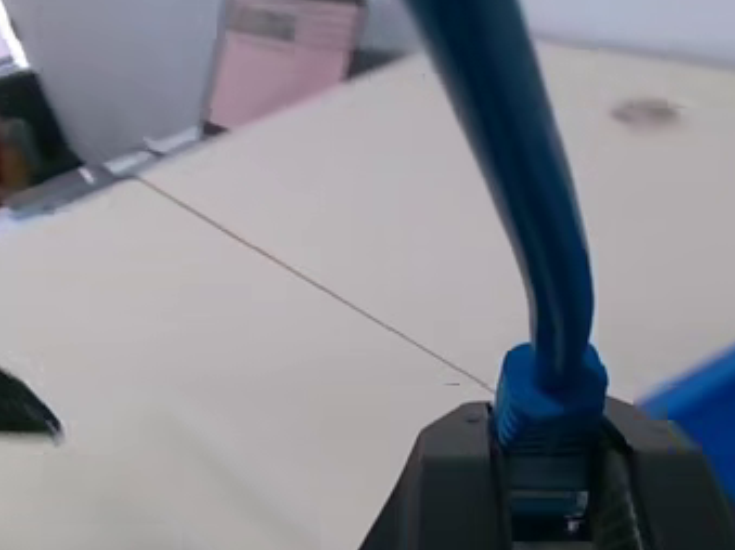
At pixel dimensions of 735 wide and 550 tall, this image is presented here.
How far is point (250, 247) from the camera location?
60.3 centimetres

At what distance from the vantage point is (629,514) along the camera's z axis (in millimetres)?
70

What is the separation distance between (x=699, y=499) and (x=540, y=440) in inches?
0.72

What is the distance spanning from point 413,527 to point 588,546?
36 mm

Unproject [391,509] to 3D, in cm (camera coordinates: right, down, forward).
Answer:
(0.2, 2.0, 7.3)

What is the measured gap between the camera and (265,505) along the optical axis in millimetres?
365

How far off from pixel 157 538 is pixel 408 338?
16.3 cm

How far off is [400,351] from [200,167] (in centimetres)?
39.4

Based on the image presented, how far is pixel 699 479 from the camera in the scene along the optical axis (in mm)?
72

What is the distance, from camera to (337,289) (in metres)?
0.521

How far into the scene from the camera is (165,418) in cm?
44.1

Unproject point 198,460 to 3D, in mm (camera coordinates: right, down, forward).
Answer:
(-79, 88, 403)

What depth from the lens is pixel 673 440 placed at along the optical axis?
0.256 ft

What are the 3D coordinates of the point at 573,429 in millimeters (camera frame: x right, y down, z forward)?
(21, 16, 83)

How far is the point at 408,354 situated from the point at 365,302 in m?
0.070

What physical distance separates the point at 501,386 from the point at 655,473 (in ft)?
0.063

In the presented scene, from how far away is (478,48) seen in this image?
0.193ft

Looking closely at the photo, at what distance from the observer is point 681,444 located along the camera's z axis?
77 mm
